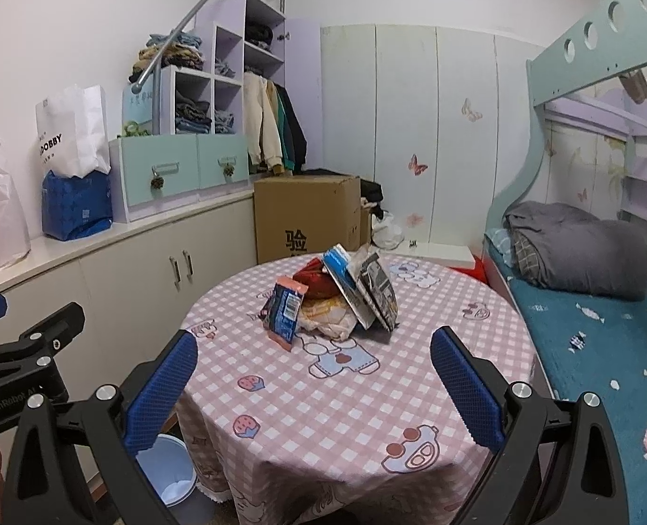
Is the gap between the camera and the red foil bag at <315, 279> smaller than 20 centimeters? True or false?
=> False.
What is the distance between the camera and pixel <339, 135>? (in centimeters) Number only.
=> 176.9
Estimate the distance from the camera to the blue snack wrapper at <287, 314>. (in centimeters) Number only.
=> 37.1
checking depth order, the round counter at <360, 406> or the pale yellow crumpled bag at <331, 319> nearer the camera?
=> round counter
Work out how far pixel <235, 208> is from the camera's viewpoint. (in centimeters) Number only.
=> 124.4
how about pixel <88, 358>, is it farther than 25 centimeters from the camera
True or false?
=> True.
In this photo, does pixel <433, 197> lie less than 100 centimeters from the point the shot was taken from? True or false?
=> False.
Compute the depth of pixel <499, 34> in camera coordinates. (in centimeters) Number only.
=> 116.4
